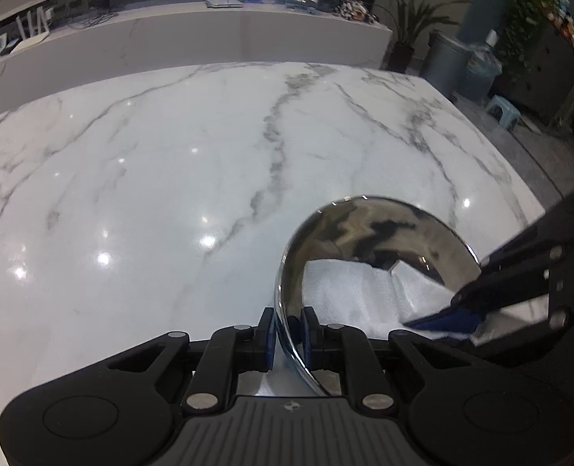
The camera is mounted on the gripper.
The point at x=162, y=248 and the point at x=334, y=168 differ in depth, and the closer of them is the point at x=162, y=248.
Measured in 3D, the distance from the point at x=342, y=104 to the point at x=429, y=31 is 70.5 in.
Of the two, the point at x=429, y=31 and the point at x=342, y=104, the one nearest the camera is the point at x=342, y=104.
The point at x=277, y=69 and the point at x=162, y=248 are 14.3 in apart.
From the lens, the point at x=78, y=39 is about 34.1 in away.
